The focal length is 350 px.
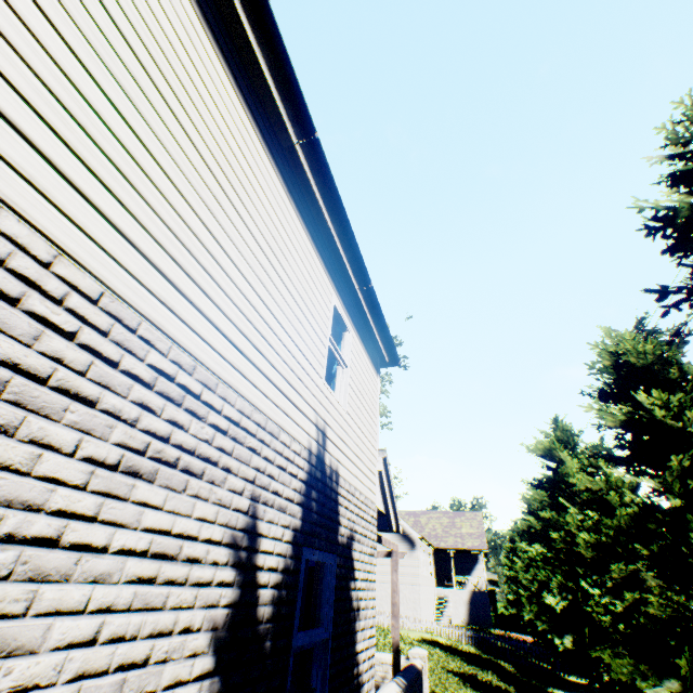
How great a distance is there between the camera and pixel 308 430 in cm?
403

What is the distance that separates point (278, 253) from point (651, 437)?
9.89m

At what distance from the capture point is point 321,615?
400 cm

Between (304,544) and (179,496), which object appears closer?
(179,496)

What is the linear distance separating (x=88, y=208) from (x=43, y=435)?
3.78 ft

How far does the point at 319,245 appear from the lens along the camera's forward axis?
17.2 ft

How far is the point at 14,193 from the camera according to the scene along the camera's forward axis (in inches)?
59.1

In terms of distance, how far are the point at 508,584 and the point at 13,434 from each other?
6621 centimetres

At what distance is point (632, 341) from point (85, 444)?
1106 cm

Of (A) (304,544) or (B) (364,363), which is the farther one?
(B) (364,363)

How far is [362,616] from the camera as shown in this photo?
16.3 ft

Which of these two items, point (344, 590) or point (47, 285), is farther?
point (344, 590)

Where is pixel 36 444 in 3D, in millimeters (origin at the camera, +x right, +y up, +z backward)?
(-1309, -413, -1462)

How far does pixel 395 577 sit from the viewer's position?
27.4ft

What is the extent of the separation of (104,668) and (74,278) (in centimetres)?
184

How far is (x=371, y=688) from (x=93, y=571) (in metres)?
5.38

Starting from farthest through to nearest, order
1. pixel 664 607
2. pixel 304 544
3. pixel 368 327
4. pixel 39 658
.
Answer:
pixel 664 607
pixel 368 327
pixel 304 544
pixel 39 658

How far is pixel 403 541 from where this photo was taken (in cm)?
2875

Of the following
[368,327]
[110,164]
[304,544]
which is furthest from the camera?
[368,327]

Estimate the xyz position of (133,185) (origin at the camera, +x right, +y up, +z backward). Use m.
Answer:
(-1.29, 0.98, -2.11)

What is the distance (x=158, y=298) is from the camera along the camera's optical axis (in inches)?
85.8

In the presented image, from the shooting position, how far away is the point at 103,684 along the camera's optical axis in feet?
5.23

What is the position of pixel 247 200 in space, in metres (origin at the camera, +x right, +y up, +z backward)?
(-0.96, 1.42, -3.37)
